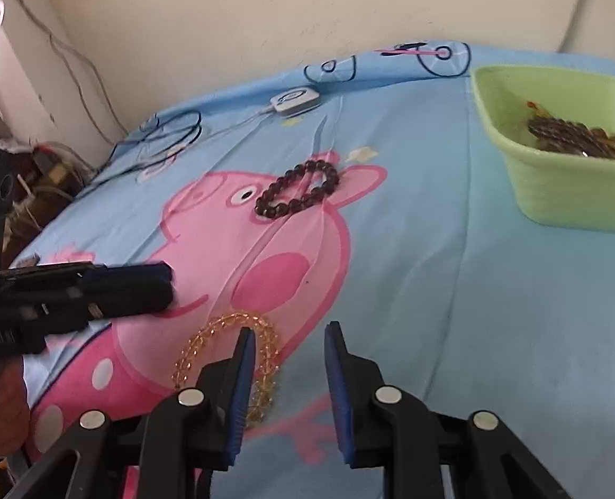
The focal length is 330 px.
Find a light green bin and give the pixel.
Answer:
[594, 149]

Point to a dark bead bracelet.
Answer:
[298,188]

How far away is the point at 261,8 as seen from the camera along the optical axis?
1.268 feet

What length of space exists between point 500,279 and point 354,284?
75 millimetres

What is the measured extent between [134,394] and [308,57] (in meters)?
0.47

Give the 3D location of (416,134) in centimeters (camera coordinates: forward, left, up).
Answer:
(26.2, -9.6, 10.1)

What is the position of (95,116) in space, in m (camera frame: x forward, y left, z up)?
(0.628, 0.519, 0.336)

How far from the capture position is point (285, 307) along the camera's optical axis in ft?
0.56

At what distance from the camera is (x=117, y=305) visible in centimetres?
12.9

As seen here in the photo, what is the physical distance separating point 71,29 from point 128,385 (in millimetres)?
831

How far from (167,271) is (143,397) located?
0.249ft

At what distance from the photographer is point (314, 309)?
16.2 cm

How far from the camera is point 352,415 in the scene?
72 millimetres

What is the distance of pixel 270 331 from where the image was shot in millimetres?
161

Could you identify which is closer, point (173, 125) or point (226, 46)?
point (226, 46)

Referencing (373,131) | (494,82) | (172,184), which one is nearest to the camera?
(494,82)

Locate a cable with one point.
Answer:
[295, 100]

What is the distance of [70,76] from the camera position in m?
0.55

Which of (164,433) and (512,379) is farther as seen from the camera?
(512,379)

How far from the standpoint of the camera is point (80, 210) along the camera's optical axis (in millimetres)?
446
